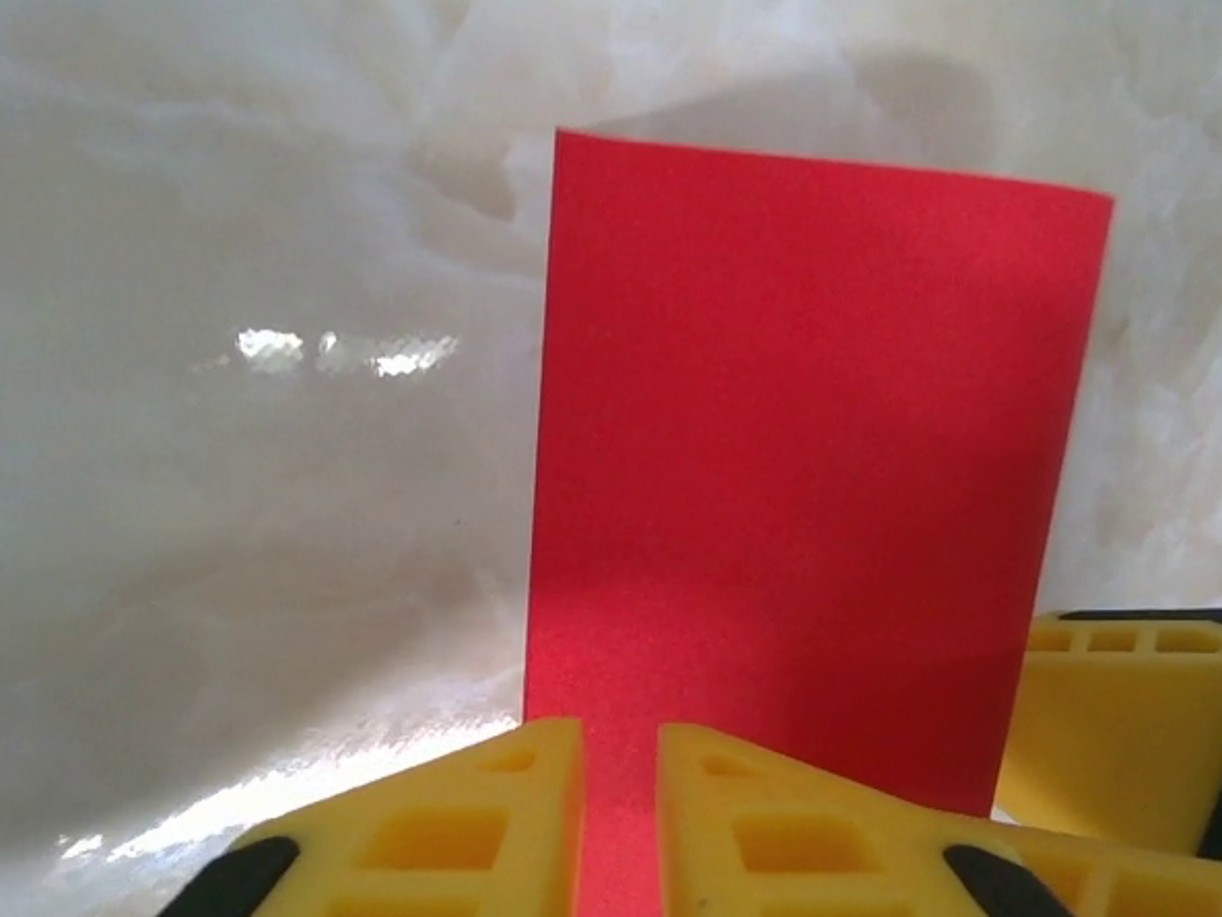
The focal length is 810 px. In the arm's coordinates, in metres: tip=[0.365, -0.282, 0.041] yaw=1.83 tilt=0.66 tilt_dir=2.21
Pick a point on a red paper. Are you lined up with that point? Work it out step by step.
Red paper: pixel (810, 361)
Spot straight below the gripper: (530, 681)
Gap right in the image ≈ 0.033 m
Gap up in the image ≈ 0.044 m
Image right, in the arm's axes = (cos(yaw), sin(yaw)) = (cos(1.83), sin(1.83)) = (-0.256, 0.967)
Image up, in the arm's axes = (-sin(yaw), cos(yaw)) = (-0.967, -0.256)
Move = gap right × image right + gap up × image up = 0.033 × (-0.256, 0.967) + 0.044 × (-0.967, -0.256) = (-0.051, 0.021) m
New position = tip + move = (0.365, -0.282) + (-0.051, 0.021) = (0.314, -0.261) m
Length of the move = √((-0.051)² + 0.021²) = 0.055 m
Lined up (within 0.02 m)? 0.055 ≥ 0.02, so no
